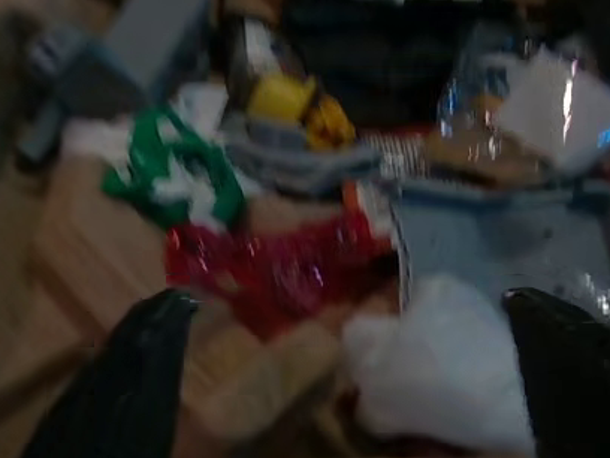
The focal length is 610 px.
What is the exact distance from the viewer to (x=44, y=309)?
0.570 ft

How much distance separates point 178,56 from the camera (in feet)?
0.722

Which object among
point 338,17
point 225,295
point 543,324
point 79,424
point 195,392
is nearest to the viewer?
point 79,424

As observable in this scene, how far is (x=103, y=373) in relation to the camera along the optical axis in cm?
7.8

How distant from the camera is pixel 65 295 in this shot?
0.170 m

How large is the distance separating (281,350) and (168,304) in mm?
56

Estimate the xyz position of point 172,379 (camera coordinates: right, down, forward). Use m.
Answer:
(-0.020, 0.023, 0.090)

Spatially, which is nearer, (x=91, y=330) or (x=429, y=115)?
(x=91, y=330)

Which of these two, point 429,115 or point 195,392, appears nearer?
point 195,392

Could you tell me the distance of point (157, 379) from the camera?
84mm

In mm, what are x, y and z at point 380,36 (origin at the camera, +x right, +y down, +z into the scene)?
(31, -77, 242)

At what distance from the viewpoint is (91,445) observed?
0.219ft

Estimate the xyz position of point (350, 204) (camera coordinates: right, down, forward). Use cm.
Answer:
(1.6, -0.9, 20.9)

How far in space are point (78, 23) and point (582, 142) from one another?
180mm

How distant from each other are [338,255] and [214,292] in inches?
1.63

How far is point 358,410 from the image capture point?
155 mm

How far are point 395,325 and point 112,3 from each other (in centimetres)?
16.9

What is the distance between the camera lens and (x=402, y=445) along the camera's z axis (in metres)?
0.155

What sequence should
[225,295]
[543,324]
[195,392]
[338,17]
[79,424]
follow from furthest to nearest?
[338,17] → [225,295] → [195,392] → [543,324] → [79,424]

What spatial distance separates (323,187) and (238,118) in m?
0.043

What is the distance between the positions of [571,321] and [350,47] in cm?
17.5

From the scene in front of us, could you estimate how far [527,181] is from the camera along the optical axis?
0.700 ft

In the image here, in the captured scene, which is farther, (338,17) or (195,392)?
(338,17)
